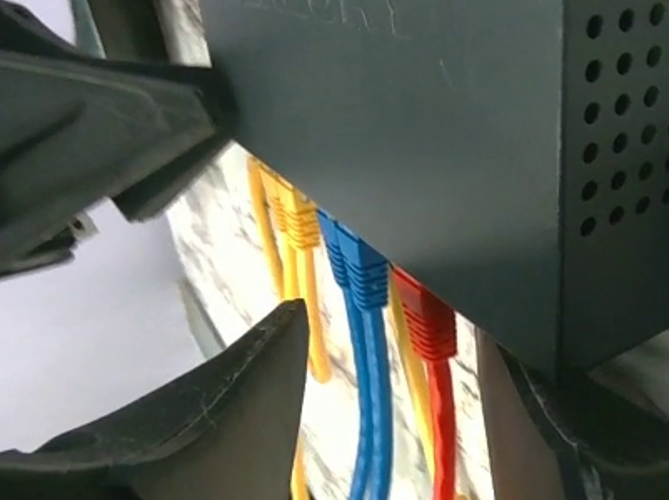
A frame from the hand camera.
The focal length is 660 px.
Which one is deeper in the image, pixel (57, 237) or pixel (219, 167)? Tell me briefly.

For pixel (219, 167) versus pixel (57, 237), the deeper object is pixel (219, 167).

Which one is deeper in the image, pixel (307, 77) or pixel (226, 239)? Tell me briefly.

For pixel (226, 239) versus pixel (307, 77), the deeper object is pixel (226, 239).

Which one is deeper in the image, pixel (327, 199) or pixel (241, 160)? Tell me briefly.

For pixel (241, 160) versus pixel (327, 199), the deeper object is pixel (241, 160).

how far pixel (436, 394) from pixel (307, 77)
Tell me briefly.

A string stretched from pixel (436, 394) to pixel (307, 77) would measure 79 mm.

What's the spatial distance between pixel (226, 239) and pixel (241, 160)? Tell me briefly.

Measured in 3D, the distance from pixel (226, 239) to pixel (241, 160) is 107 mm.

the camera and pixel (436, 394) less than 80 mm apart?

no

